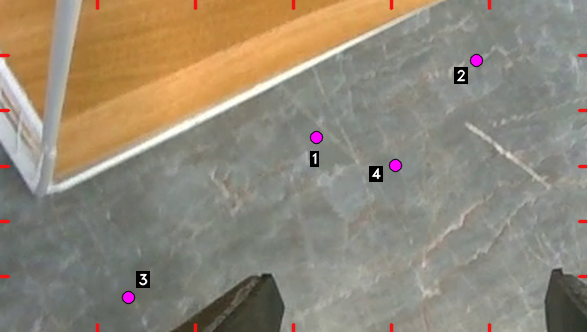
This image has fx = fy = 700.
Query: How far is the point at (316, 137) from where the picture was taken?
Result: 364 millimetres
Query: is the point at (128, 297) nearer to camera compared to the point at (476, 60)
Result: Yes
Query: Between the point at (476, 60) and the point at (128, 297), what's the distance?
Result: 235 millimetres
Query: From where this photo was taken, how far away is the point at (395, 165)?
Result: 376 millimetres
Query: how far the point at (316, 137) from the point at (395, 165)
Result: 47 millimetres
